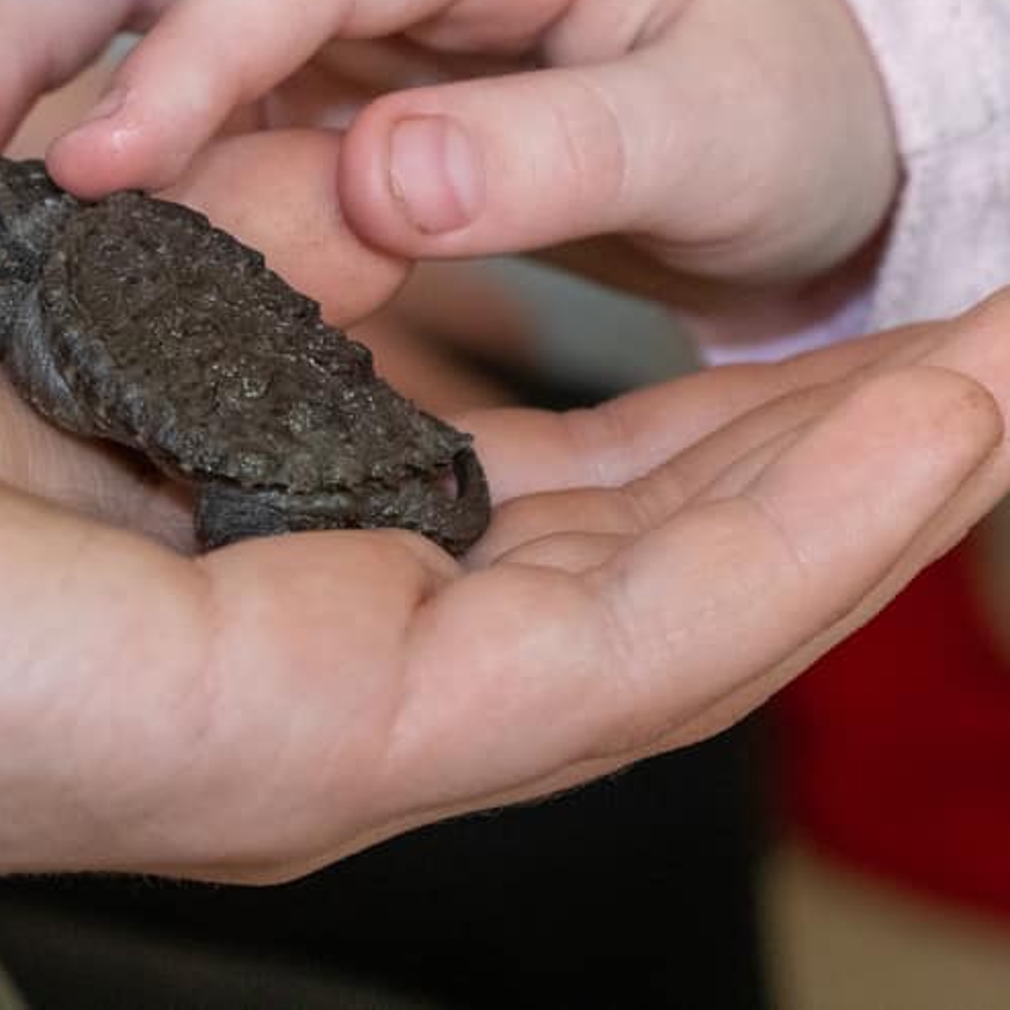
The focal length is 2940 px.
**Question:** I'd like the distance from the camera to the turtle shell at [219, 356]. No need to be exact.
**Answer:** about 188mm

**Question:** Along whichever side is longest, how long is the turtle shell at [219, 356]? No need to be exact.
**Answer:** about 28mm

